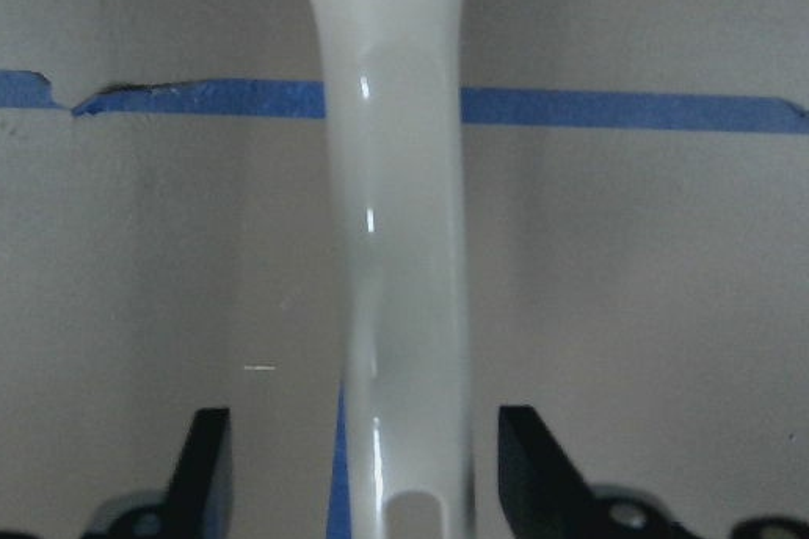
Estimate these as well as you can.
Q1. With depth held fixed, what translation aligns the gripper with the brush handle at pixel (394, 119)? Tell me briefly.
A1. 0.1 cm right and 7.3 cm up, roughly.

